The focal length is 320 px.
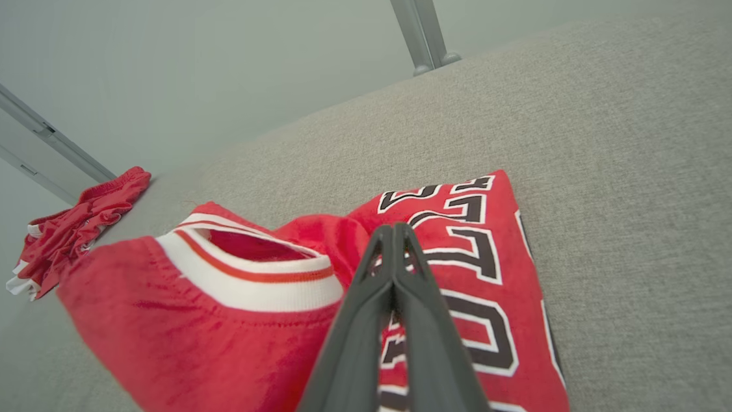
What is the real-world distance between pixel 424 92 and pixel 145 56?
0.658 m

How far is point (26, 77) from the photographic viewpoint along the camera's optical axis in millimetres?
738

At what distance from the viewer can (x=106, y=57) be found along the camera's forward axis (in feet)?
2.234

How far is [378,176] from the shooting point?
251 millimetres

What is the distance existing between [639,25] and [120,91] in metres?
0.941

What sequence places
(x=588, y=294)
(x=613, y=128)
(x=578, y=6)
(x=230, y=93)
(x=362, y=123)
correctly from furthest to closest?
(x=230, y=93), (x=578, y=6), (x=362, y=123), (x=613, y=128), (x=588, y=294)

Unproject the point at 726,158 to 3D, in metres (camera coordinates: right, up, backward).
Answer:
(0.181, 0.024, -0.145)

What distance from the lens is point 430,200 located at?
0.187m

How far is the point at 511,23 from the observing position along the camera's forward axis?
22.32 inches

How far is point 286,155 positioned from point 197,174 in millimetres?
172

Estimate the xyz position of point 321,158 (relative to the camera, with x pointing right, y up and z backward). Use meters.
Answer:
(-0.043, 0.046, -0.313)

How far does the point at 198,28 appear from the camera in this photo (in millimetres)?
619

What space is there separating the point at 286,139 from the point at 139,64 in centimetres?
53.2

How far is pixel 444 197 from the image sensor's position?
0.606 feet

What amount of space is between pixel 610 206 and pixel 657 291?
0.154ft

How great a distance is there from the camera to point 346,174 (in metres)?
0.274

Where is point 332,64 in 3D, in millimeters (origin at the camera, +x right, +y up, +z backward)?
(-67, 288, -654)

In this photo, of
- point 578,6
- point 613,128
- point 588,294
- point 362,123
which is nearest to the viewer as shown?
point 588,294

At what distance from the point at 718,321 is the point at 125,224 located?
56.4cm

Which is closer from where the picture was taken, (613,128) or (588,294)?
(588,294)

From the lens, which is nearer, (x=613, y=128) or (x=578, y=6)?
(x=613, y=128)

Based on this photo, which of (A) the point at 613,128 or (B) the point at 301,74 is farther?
(B) the point at 301,74

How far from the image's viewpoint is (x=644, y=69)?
0.208 m
